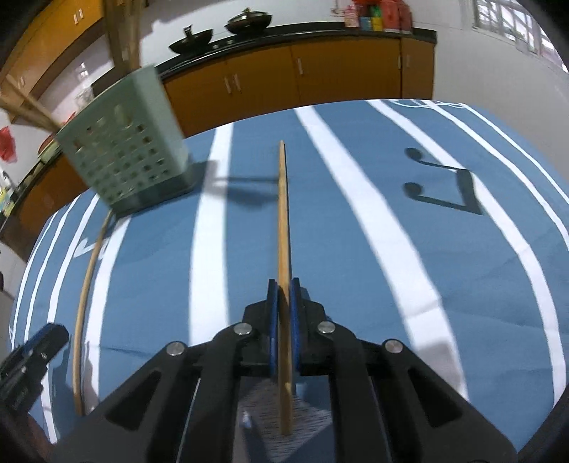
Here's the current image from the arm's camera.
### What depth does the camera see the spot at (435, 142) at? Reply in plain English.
The spot at (435, 142) has a depth from the camera of 21 cm.

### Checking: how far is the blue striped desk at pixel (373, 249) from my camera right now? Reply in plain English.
From the look of it, the blue striped desk at pixel (373, 249) is 14 cm from the camera.

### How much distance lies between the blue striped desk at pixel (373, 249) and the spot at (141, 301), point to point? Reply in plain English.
Between the blue striped desk at pixel (373, 249) and the spot at (141, 301), the distance is 18 cm.

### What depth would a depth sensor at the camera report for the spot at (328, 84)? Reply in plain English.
Looking through the camera, the spot at (328, 84) is about 113 cm away.

